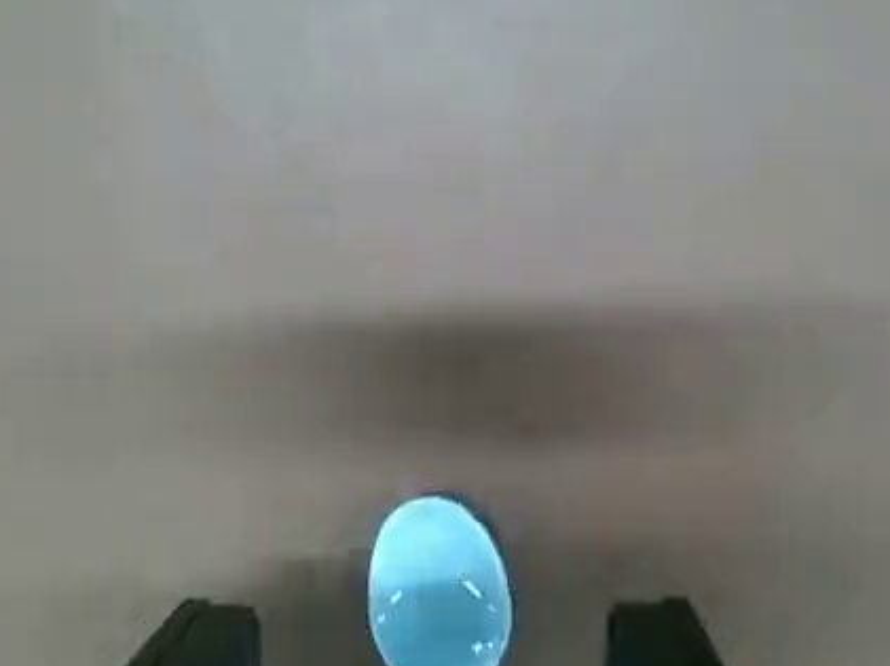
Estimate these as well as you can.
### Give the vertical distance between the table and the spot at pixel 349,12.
Roughly 0.000 metres.

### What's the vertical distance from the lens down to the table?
Roughly 0.185 metres.

